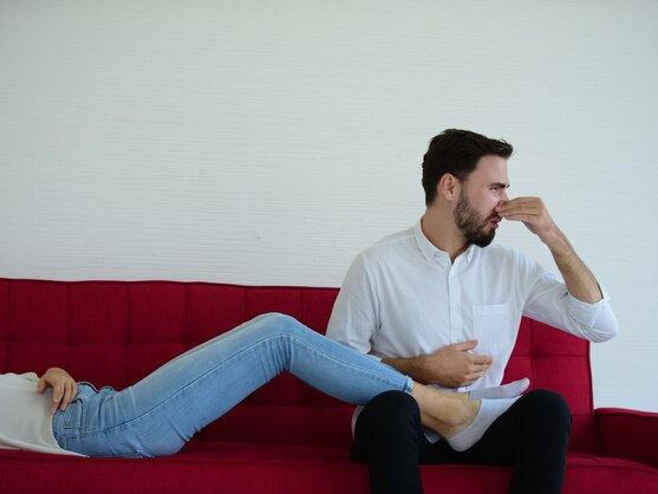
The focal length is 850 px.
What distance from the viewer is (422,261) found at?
8.23 feet

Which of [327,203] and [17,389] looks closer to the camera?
[17,389]

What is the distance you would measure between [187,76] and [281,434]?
135cm

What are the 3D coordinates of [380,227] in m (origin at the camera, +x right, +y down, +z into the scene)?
(0.19, -0.07, 3.18)

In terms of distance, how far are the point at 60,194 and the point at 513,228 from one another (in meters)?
1.67

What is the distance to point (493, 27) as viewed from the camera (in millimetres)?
3286

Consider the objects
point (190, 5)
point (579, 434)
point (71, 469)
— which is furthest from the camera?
point (190, 5)

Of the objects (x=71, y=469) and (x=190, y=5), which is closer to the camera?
(x=71, y=469)

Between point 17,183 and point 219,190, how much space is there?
713mm

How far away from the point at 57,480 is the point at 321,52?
1867 millimetres

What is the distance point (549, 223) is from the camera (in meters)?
2.39

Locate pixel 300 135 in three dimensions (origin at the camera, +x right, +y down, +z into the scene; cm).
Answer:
(-11, -41, 317)

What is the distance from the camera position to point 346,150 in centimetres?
318

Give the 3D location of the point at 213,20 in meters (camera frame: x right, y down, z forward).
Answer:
(-0.43, -0.84, 3.17)

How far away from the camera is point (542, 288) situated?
8.17 ft

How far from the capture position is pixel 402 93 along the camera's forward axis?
3.22 meters

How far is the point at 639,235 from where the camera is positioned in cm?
327

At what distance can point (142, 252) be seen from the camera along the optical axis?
122 inches

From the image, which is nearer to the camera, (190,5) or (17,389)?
(17,389)

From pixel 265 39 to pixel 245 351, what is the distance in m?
1.46

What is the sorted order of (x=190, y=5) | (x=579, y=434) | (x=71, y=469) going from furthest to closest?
(x=190, y=5) → (x=579, y=434) → (x=71, y=469)

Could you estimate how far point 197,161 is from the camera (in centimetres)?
311

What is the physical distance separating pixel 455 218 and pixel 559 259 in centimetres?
33
